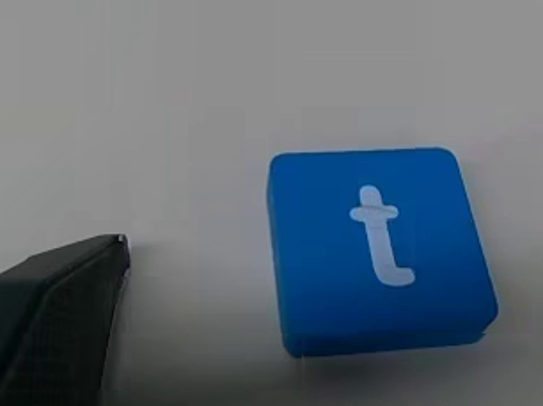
please estimate depth for the spot at (116, 284)
Use centimetres. Round it. Digits only.
=> 10
Please compute the straight-line distance between the spot at (116, 284) and the spot at (316, 242). Use centimetres. Round it. Digits only.
=> 3
Please give distance of the spot at (444, 364) from the spot at (240, 281). Use centimetres. Round it. Digits only.
=> 4
How far are the spot at (306, 156) and the spot at (485, 288) from each other? Use centimetres. Round it. Digits only.
=> 3
How far away does the spot at (240, 281) sit from the point where this was shot? Use centimetres. Round it. Digits only.
=> 12
